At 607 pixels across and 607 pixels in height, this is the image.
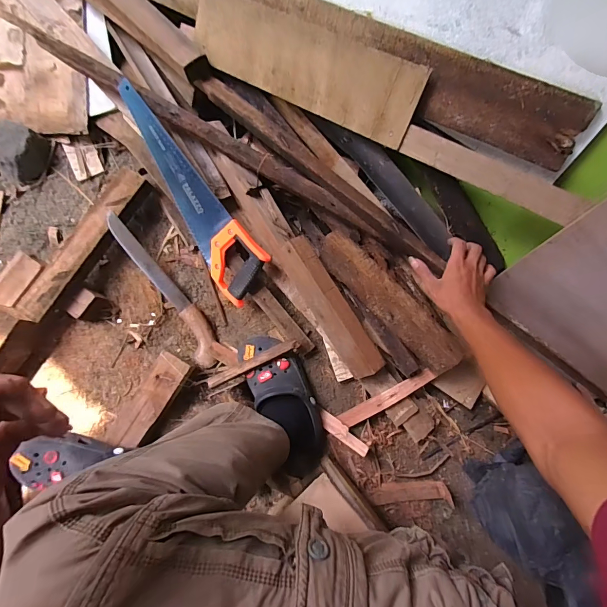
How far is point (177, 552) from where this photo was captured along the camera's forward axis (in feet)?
0.929

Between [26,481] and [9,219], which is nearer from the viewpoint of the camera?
[26,481]

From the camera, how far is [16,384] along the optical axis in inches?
7.31

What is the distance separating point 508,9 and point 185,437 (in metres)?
0.725

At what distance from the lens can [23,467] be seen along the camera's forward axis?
626 mm

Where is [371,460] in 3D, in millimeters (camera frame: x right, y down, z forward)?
(137, 314, 712)

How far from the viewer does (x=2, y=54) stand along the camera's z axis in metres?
0.878

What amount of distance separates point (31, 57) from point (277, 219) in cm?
67.9

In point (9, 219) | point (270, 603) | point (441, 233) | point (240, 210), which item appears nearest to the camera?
point (270, 603)

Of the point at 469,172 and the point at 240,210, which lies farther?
the point at 240,210

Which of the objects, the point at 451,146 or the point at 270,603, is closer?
the point at 270,603

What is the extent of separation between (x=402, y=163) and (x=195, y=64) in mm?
411

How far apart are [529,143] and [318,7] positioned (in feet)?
1.332

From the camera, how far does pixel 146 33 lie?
2.232ft

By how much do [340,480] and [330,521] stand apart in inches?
7.57

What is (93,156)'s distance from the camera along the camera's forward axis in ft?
2.881

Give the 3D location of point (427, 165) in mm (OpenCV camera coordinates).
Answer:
(211, -232, 608)

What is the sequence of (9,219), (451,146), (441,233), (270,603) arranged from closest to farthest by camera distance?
(270,603) < (451,146) < (441,233) < (9,219)

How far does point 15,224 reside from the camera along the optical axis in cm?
86.1

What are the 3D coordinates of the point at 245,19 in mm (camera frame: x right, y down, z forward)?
(-96, -485, 648)

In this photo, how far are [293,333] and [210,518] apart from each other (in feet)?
1.467

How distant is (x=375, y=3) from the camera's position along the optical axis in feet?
1.909

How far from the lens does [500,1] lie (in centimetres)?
51.4
